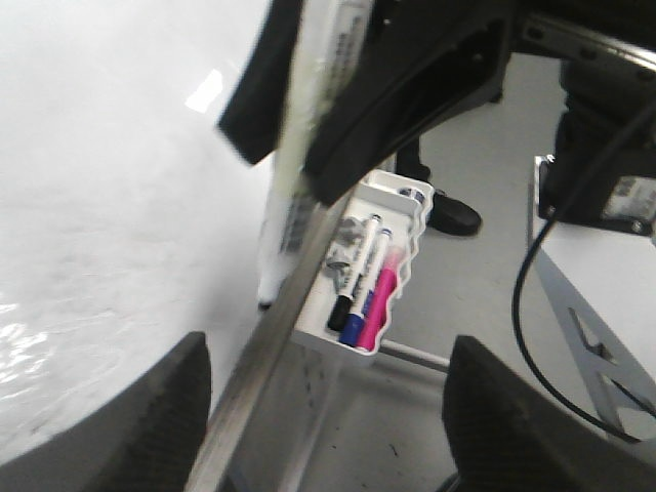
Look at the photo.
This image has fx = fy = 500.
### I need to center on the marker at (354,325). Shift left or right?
My answer: right.

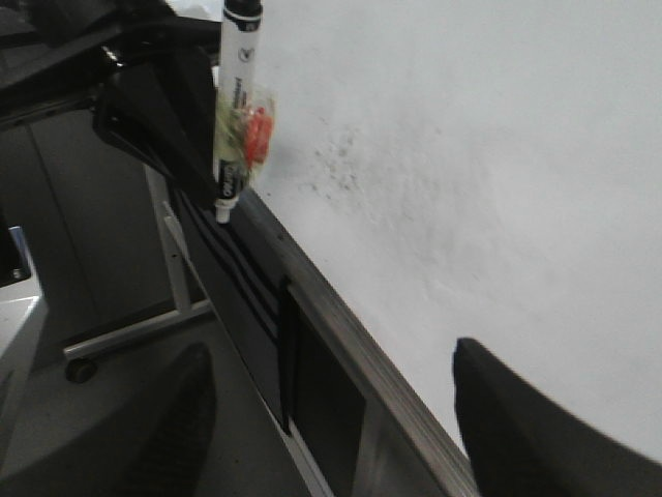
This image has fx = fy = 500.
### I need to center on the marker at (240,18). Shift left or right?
My answer: left.

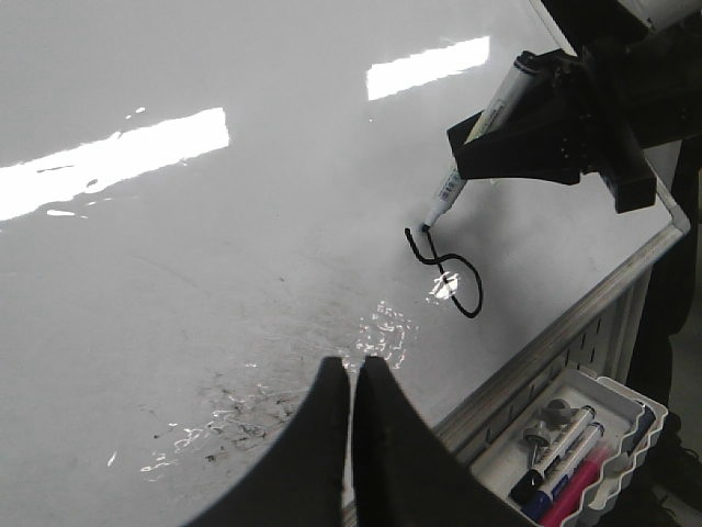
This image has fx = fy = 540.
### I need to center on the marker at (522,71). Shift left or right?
My answer: right.

